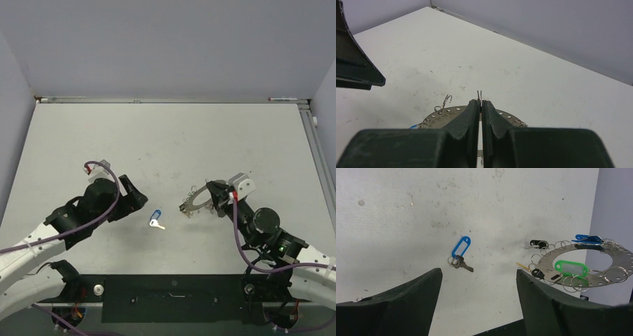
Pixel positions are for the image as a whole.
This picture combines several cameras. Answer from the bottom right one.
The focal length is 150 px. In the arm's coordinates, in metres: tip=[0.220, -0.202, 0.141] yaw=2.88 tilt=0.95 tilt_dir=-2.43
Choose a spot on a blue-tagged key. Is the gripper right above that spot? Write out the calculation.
Blue-tagged key: pixel (457, 261)
Where the gripper would land: (432, 254)
Gap right in the image ≈ 0.044 m
Gap up in the image ≈ -0.016 m
Image right, in the arm's axes = (cos(yaw), sin(yaw)) = (cos(2.88), sin(2.88)) = (-0.966, 0.259)
Image up, in the arm's axes = (-sin(yaw), cos(yaw)) = (-0.259, -0.966)
Move = gap right * image right + gap up * image up = 0.044 * (-0.966, 0.259) + (-0.016) * (-0.259, -0.966) = (-0.038, 0.027) m
New position = tip + move = (0.220, -0.202) + (-0.038, 0.027) = (0.182, -0.175) m
Length of the move = sqrt((-0.038)^2 + 0.027^2) = 0.047 m
Lined up (within 0.02 m)? 0.047 >= 0.02, so no
